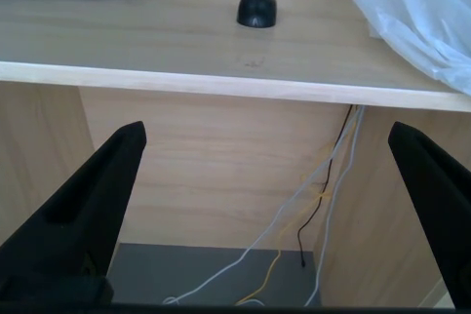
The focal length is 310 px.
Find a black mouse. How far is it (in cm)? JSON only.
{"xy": [258, 3], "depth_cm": 37.8}
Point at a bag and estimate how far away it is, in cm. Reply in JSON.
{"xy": [464, 16], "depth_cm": 26.8}
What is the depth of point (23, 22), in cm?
32.9
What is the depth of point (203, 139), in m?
0.87
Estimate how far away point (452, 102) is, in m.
0.27
